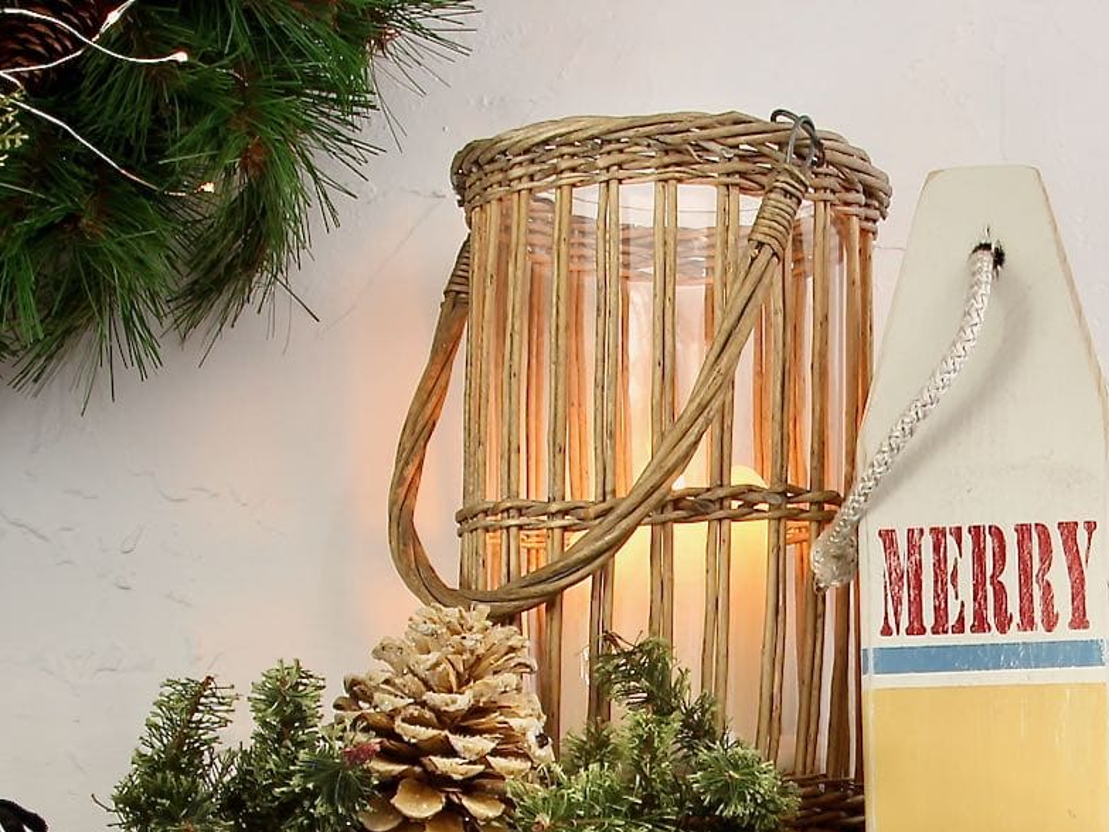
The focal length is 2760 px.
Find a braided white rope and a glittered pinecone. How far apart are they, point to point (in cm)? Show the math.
Braided white rope: pixel (921, 407), depth ≈ 110.7 cm
Glittered pinecone: pixel (448, 732), depth ≈ 111.3 cm
Gap across the image ≈ 23.1 cm
Depth gap = 111.3 − 110.7 = 0.6 cm
Total distance = √(gap across the image² + depth gap²) = √(23.1² + 0.6²) = 23.1 cm
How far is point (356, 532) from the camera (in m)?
1.436
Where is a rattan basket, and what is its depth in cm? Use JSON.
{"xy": [662, 411], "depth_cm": 119.6}
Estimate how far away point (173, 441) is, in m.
1.455
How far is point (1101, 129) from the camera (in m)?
1.460
